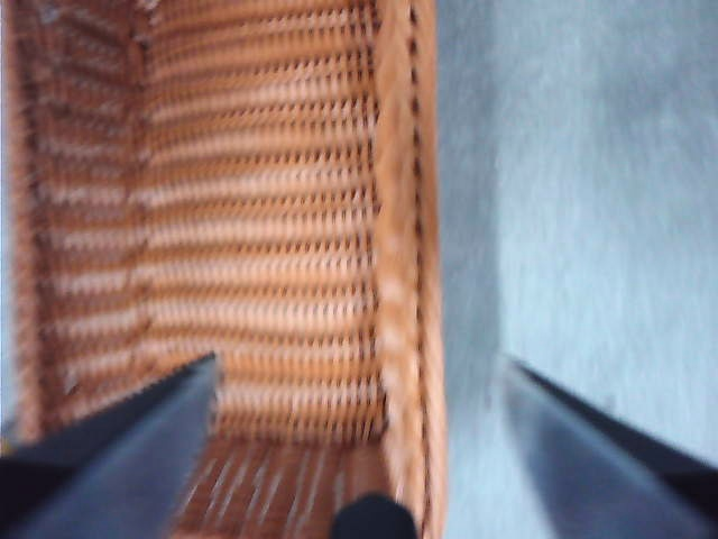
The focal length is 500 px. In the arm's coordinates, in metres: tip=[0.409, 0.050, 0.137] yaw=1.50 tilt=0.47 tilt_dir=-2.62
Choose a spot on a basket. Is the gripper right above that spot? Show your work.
Basket: at (222, 176)
Spot straight below the gripper: (412, 337)
Error right in the image ≈ -0.106 m
Error up in the image ≈ 0.074 m
Image right, in the arm's axes = (cos(yaw), sin(yaw)) = (cos(1.50), sin(1.50)) = (0.071, 0.997)
Image up, in the arm's axes = (-sin(yaw), cos(yaw)) = (-0.997, 0.071)
Move = error right * image right + error up * image up = -0.106 * (0.071, 0.997) + 0.074 * (-0.997, 0.071) = (-0.081, -0.100) m
New position = tip + move = (0.409, 0.050) + (-0.081, -0.100) = (0.328, -0.050) m
Distance to move = sqrt((-0.081)^2 + (-0.100)^2) = 0.129 m
Lined up (within 0.02 m)? 0.129 >= 0.02, so no
